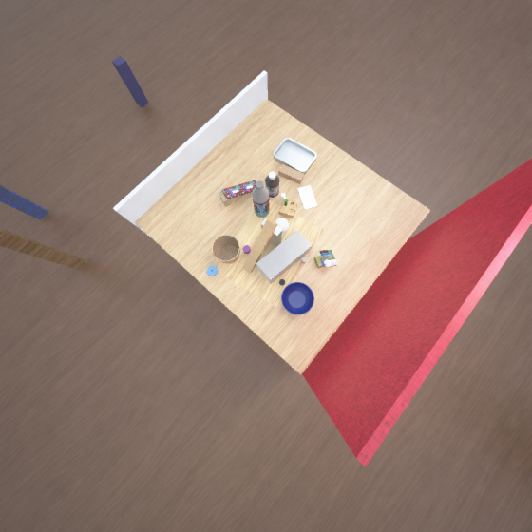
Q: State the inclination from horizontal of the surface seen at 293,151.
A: approx. 1°
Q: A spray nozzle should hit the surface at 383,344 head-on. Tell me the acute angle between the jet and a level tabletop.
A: approx. 0°
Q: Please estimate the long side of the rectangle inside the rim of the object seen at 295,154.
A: approx. 17.0 centimeters
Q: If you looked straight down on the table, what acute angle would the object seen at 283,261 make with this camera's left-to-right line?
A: approx. 40°
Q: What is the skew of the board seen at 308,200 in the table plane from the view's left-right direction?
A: approx. 75°
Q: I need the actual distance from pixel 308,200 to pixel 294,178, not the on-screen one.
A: approx. 12.4 centimeters
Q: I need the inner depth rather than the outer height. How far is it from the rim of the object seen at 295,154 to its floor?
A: approx. 2.1 centimeters
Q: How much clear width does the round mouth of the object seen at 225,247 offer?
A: approx. 11.0 centimeters
